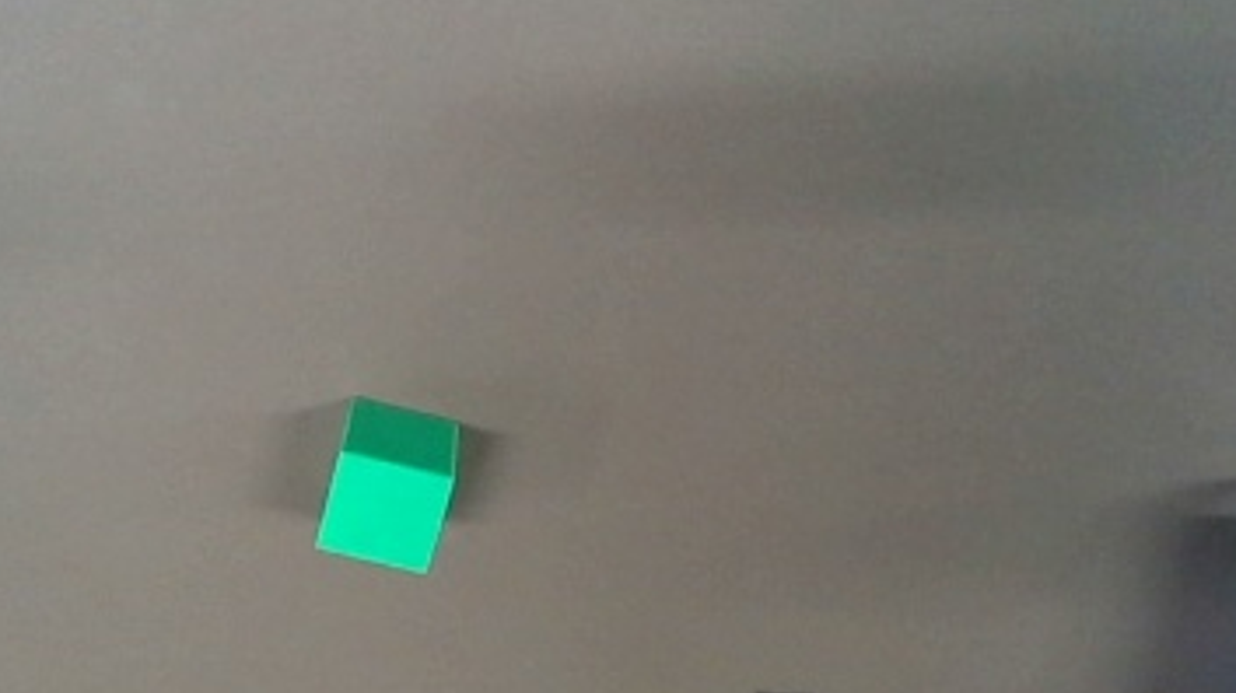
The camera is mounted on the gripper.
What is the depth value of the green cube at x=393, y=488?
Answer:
roughly 15.6 in
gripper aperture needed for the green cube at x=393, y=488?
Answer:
roughly 1.4 in
